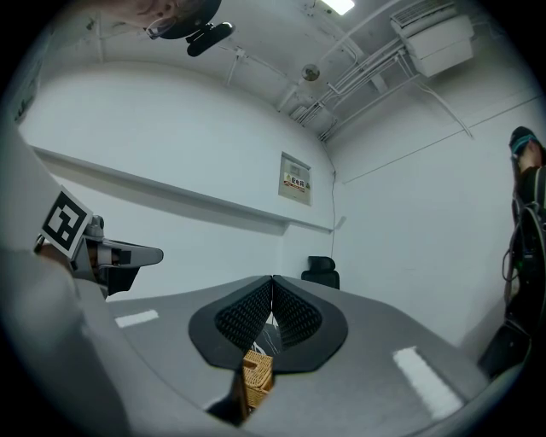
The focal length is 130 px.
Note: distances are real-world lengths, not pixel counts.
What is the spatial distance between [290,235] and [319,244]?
418 millimetres

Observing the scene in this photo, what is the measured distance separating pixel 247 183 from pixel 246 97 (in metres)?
1.243

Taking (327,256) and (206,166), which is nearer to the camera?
(206,166)

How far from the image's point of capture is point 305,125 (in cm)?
172.7

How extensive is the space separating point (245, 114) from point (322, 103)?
1078 millimetres

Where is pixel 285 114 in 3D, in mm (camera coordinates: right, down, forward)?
(176, -1408, 1573)

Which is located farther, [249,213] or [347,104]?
[347,104]

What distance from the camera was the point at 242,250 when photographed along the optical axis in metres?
1.027

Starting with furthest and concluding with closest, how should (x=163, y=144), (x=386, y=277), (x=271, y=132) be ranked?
(x=271, y=132) → (x=386, y=277) → (x=163, y=144)

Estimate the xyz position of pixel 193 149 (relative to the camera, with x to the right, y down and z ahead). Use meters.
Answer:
(-0.613, -0.485, 0.834)

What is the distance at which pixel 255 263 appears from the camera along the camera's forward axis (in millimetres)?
1057

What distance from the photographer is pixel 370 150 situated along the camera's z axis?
1.281 meters

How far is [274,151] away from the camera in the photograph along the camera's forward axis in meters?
1.264

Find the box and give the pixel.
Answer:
(255, 375)

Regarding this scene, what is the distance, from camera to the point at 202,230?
2.950 ft

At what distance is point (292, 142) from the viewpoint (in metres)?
1.460

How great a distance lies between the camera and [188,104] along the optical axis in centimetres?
86.4

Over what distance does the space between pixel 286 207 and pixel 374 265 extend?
3.519 ft
